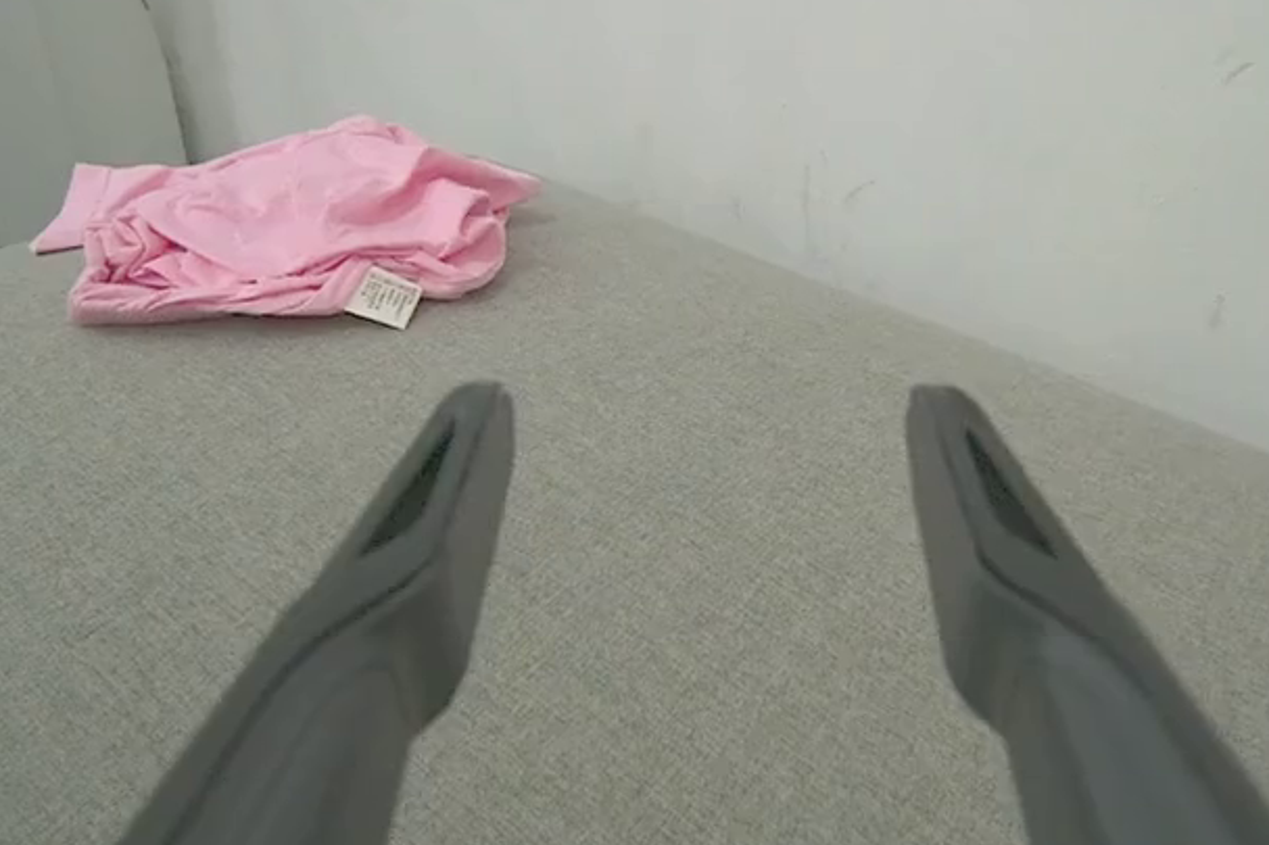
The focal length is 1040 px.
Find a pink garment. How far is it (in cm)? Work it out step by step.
Pixel: (253, 230)
Opposite edges: (82, 249), (536, 190)
Size in pixels = √((536 - 82)² + (249 - 190)²) = 458 px
Real size ≈ 21.0 cm
Depth = focal length · real size / size in pixels = 1040 · 21.0 / 458 = 47.7 cm
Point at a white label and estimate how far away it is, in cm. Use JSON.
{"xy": [382, 299], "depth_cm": 43.8}
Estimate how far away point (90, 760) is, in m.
0.26
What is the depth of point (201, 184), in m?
0.51
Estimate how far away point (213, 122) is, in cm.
115.1
